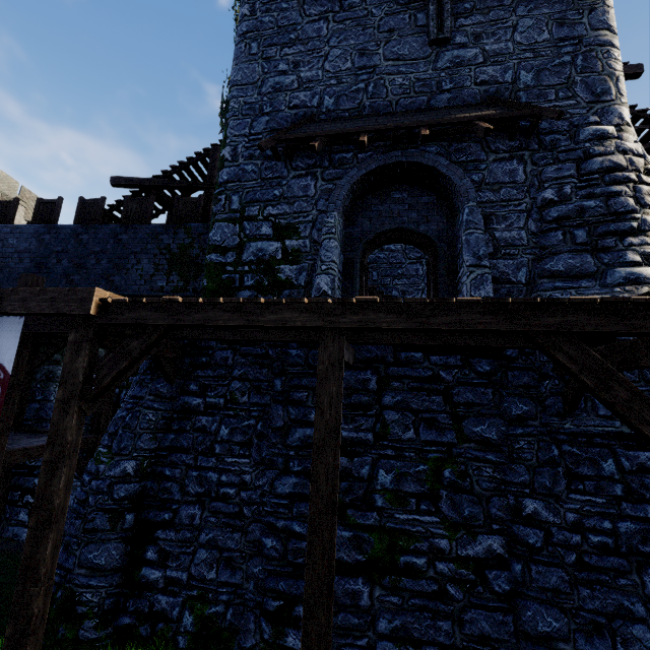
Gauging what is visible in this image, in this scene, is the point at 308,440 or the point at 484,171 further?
the point at 484,171

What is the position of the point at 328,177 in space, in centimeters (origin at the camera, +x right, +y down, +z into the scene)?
(9, -369, 811)

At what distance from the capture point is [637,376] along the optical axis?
527cm

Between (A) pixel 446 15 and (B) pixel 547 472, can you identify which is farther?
(A) pixel 446 15

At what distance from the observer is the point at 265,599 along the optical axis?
543 cm

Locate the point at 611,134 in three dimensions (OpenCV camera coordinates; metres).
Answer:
(6.05, -4.01, 6.85)

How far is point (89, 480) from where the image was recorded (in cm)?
635

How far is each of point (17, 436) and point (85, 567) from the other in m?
6.01

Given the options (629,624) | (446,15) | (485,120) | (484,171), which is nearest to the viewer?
(629,624)

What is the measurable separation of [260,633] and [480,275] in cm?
752

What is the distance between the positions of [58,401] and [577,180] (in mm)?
10309

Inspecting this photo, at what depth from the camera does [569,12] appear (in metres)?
7.73

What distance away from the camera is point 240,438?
21.5 ft

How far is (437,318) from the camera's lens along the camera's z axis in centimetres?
408

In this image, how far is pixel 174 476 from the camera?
6.39 m

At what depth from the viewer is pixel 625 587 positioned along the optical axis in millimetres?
4656

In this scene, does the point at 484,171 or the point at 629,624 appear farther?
the point at 484,171

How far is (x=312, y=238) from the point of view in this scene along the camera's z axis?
7.86 meters

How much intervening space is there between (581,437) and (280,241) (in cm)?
719

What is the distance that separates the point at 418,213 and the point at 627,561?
7544 millimetres

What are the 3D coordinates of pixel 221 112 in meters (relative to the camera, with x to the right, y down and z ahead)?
(-2.98, -6.15, 9.40)

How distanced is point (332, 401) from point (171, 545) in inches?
180

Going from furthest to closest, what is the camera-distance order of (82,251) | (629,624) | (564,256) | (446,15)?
(82,251)
(446,15)
(564,256)
(629,624)
